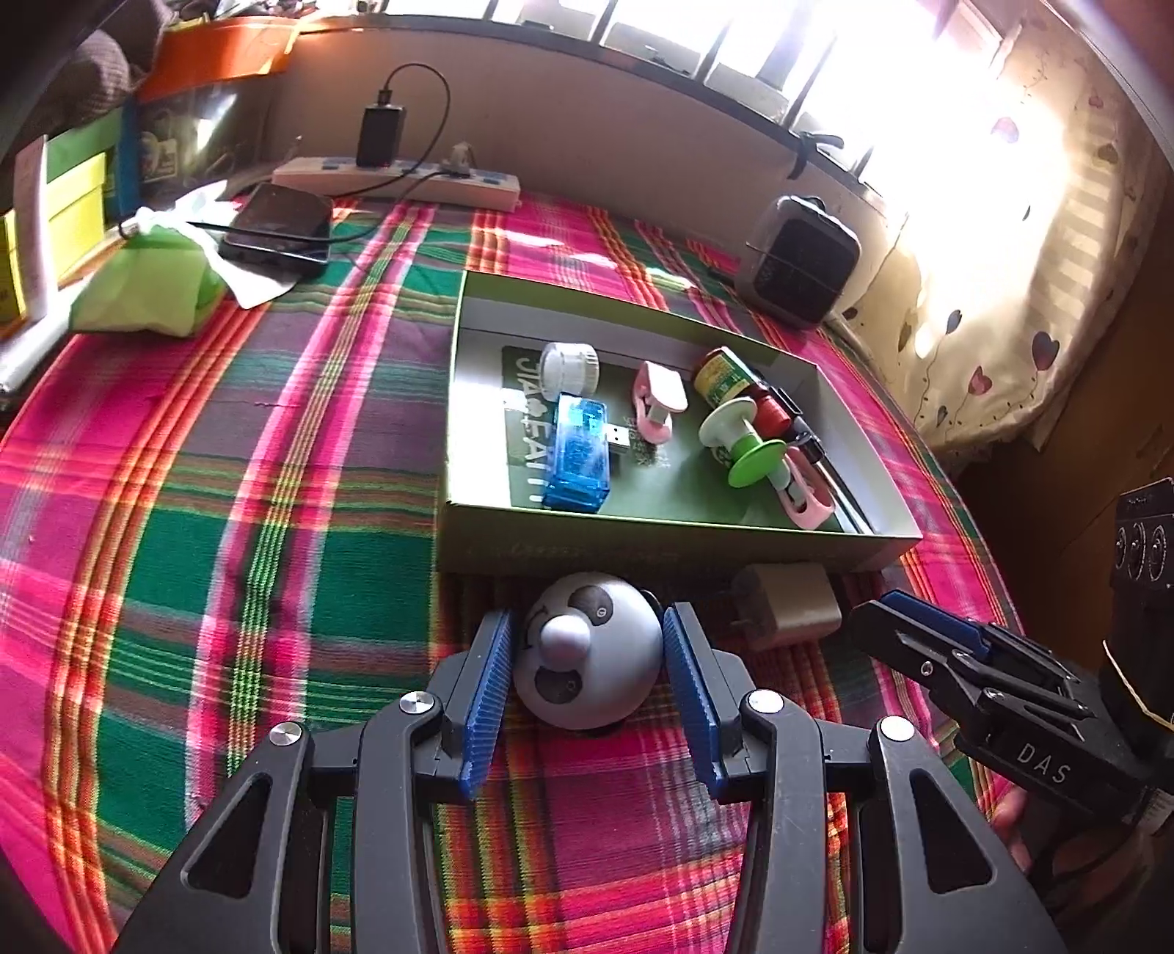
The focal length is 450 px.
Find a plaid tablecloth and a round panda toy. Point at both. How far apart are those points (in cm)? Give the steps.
Plaid tablecloth: at (221, 551), depth ≈ 11.1 cm
Round panda toy: at (588, 661), depth ≈ 10.6 cm
Difference across the image ≈ 12.1 cm
Depth difference = 11.1 − 10.6 = 0.5 cm
Distance = √(difference across the image² + depth difference²) = √(12.1² + 0.5²) = 12.1 cm
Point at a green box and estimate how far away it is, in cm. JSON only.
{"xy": [661, 544], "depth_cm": 14.0}
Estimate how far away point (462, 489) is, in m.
0.156
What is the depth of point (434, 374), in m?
0.192
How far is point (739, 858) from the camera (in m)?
0.106
